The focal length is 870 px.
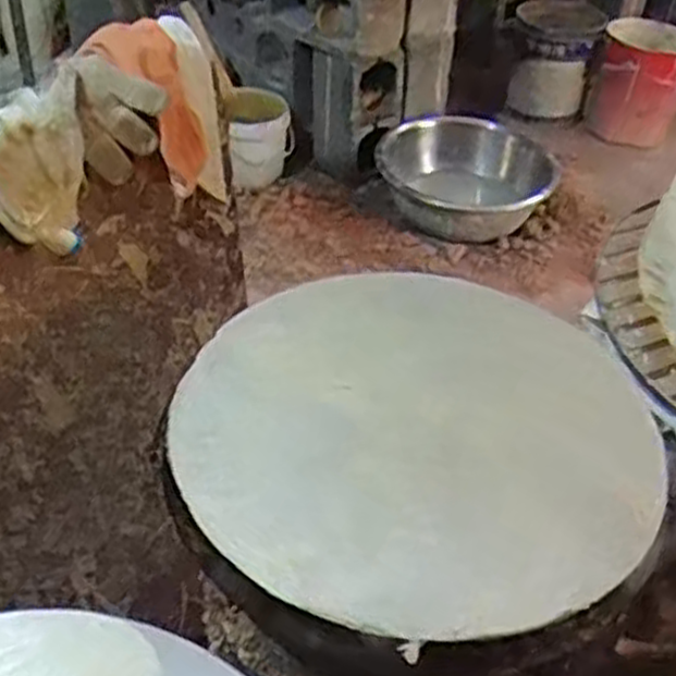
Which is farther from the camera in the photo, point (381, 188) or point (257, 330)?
point (381, 188)

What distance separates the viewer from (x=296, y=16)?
2629 mm

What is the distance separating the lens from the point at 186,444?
664 millimetres

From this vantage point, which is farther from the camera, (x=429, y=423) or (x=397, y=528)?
(x=429, y=423)

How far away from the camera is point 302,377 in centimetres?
72.2

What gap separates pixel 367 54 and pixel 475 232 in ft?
2.003

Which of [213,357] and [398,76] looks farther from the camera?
[398,76]

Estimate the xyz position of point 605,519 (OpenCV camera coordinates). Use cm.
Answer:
(19.9, 13.5, 64.1)

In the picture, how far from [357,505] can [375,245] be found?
192.2 cm

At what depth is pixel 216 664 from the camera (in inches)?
20.79

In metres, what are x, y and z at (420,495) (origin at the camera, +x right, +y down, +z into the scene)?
(0.060, 0.115, 0.632)

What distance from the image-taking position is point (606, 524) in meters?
0.638

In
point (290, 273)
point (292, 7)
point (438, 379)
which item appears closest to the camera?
point (438, 379)

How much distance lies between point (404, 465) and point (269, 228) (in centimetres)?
194.6

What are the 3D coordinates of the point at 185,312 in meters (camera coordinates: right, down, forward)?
(-0.186, -0.030, 1.063)

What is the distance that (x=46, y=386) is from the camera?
2.855 feet

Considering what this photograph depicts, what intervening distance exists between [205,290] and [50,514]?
1.064 ft

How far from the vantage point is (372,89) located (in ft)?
8.596

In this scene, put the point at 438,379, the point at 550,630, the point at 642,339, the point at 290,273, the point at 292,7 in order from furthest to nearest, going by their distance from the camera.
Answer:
the point at 292,7, the point at 290,273, the point at 642,339, the point at 438,379, the point at 550,630

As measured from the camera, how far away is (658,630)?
109.6 cm

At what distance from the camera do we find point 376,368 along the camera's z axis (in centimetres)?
73.2

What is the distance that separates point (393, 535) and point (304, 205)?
2129 millimetres

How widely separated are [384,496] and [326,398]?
10.8 cm
